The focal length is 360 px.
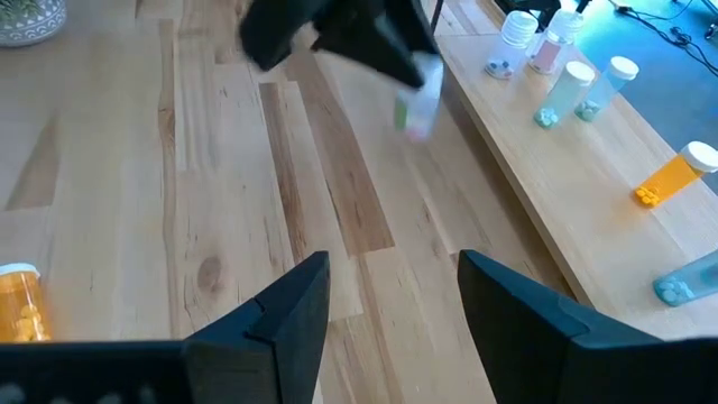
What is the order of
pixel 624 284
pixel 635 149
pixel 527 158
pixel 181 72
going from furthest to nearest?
pixel 181 72, pixel 635 149, pixel 527 158, pixel 624 284

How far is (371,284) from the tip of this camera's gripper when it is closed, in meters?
0.194

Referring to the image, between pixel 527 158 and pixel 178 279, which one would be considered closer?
pixel 178 279

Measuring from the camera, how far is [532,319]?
0.068 m

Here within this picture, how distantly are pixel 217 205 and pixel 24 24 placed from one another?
284 millimetres

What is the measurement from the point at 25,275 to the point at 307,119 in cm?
26.4

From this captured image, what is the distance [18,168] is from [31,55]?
162mm

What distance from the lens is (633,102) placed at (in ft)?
6.608

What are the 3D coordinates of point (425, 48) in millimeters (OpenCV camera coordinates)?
(43, -109, 257)

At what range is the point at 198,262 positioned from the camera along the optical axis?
0.286 m

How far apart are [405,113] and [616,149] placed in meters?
0.237

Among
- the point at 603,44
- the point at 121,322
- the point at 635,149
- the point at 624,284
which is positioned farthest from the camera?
the point at 603,44

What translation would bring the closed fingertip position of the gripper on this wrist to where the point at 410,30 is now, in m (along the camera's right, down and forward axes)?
(0.019, -0.133, 0.131)

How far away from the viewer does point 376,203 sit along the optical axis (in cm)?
34.3

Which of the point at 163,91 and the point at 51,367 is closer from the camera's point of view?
the point at 51,367

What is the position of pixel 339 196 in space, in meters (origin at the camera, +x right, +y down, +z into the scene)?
(-0.025, -0.005, 0.341)

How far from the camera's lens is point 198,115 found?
1.223ft

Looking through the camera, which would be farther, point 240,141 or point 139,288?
point 240,141

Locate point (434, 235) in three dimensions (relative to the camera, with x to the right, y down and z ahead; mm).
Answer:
(63, 30, 333)

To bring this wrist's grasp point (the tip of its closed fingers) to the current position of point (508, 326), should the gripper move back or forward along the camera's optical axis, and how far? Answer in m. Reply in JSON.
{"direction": "back", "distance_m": 0.033}

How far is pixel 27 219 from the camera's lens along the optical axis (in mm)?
284

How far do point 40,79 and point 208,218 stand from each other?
0.251m

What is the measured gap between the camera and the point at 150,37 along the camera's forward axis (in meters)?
0.430

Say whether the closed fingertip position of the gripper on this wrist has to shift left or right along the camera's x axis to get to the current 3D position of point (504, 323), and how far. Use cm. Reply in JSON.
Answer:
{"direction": "right", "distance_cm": 1.9}

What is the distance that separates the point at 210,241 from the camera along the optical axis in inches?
11.69

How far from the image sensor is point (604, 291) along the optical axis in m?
0.272

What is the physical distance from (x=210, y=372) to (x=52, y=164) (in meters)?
0.382
